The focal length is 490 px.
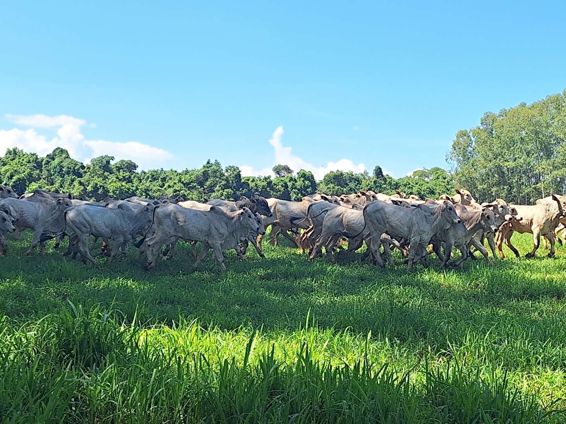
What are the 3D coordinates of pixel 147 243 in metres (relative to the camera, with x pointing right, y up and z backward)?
(-2.98, -0.69, -11.00)

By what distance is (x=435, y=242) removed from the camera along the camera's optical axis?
11.9 meters

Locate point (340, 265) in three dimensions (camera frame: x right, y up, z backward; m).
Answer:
(1.35, -1.25, -11.37)

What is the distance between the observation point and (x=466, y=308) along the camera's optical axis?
23.2ft

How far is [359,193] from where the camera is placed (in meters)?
19.0

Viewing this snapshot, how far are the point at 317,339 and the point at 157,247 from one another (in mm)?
6780

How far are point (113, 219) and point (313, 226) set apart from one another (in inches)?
213

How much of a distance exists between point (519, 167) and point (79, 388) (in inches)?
2412

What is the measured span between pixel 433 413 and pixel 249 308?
4.13 metres

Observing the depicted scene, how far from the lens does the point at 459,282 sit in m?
9.10

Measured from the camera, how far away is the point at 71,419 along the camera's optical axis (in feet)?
9.90

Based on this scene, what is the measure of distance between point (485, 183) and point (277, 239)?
49459 mm

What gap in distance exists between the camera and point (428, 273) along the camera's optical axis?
10.1 m

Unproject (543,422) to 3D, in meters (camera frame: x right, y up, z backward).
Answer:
(1.69, -1.37, -3.13)

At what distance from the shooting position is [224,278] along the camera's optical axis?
9.66 meters

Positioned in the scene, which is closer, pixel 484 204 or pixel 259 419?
pixel 259 419

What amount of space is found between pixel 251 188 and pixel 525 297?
38.3 m

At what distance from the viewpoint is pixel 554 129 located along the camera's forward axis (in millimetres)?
53043

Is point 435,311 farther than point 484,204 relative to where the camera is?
No

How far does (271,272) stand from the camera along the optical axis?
10.2m

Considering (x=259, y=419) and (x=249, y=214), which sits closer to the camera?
(x=259, y=419)

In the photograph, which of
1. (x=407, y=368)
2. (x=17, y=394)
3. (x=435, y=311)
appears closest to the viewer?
(x=17, y=394)

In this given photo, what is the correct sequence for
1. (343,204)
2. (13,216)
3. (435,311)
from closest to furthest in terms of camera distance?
(435,311)
(13,216)
(343,204)
